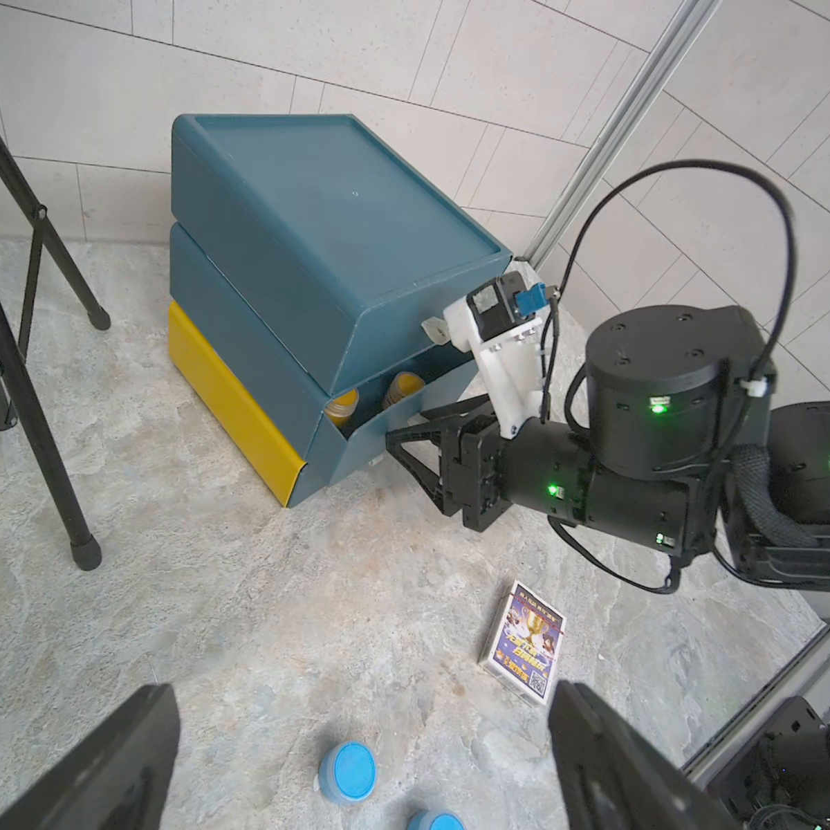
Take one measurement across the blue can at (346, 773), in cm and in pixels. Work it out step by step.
Physical span ≈ 3.8 cm
Edges: (319, 773), (375, 773)
Apparent span = 375 − 319 = 56 px
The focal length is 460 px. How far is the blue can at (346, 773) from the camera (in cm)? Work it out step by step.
Depth = focal length × physical span / apparent span = 460 × 3.8 / 56 = 31.2 cm
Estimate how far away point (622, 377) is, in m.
0.219
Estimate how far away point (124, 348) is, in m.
0.459
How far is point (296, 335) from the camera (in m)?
0.306
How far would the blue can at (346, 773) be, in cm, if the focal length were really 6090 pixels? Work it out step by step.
Depth = focal length × physical span / apparent span = 6090 × 3.8 / 56 = 413.2 cm
